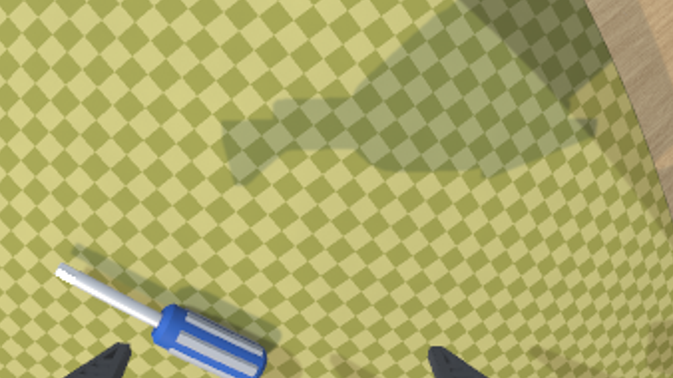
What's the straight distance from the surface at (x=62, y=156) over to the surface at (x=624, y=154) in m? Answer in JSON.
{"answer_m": 0.288}
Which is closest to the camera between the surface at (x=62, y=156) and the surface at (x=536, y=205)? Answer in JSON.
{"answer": "surface at (x=62, y=156)"}
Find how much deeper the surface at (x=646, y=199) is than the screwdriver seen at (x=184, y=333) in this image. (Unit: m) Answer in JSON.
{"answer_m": 0.043}
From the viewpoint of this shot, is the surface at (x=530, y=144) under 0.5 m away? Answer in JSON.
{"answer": true}
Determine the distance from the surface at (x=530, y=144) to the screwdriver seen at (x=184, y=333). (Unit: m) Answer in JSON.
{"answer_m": 0.193}
